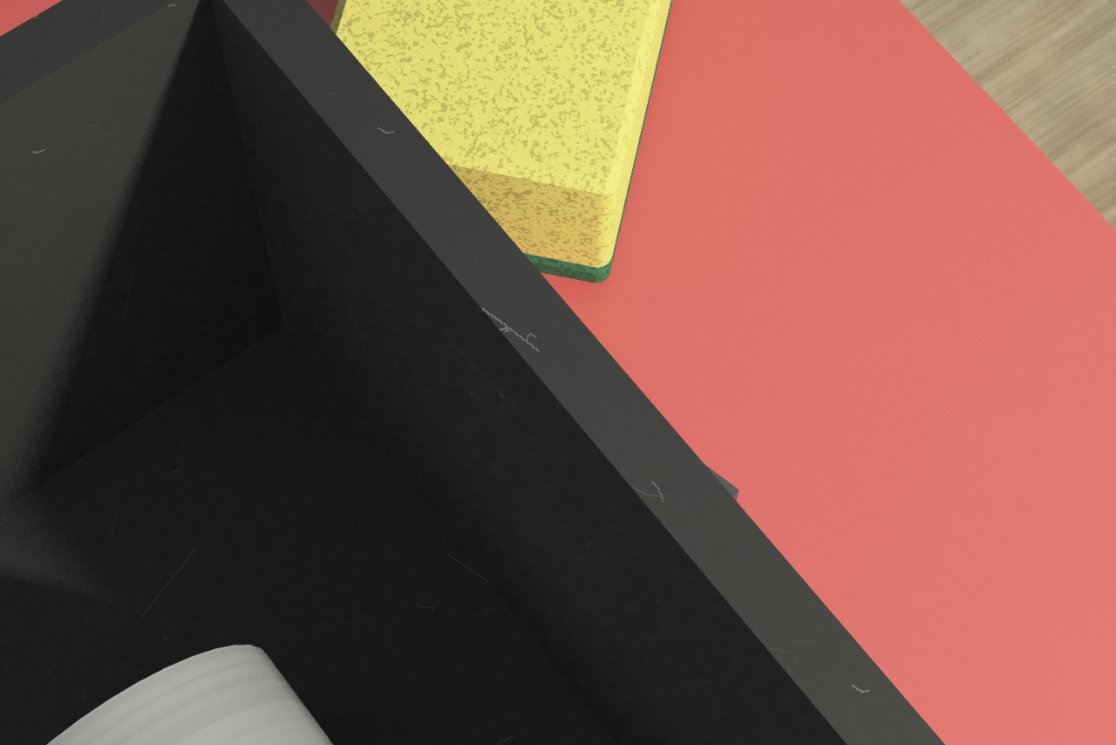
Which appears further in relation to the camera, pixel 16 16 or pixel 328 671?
pixel 16 16

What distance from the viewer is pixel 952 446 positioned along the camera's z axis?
40.8 cm

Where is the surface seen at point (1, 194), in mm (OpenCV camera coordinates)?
(-85, -27, 314)

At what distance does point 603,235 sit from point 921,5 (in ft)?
2.709

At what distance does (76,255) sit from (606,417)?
4.35 inches

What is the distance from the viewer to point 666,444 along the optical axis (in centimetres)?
27.7

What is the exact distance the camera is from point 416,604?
0.389 m

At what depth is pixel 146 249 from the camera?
0.355 metres

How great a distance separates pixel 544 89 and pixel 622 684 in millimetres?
118

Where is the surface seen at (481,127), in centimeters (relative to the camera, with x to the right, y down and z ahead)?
(-1.4, -4.6, 39.0)

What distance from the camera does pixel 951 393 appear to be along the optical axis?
1.355 feet

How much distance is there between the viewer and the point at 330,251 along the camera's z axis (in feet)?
1.119

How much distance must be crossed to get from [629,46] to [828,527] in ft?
0.332

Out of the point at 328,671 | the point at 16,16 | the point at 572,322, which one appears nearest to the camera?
the point at 572,322

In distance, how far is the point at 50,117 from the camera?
30.7 centimetres

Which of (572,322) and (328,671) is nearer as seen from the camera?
(572,322)

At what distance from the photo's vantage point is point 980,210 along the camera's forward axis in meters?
0.431

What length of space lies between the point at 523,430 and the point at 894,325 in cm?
13.8

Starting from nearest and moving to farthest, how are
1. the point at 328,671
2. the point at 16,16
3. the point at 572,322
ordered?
the point at 572,322
the point at 328,671
the point at 16,16

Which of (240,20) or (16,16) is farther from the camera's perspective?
(16,16)

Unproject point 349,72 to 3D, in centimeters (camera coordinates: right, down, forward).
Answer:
(-3.1, -4.4, 30.0)

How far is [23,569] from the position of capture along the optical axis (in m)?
0.390

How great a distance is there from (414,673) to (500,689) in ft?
0.053
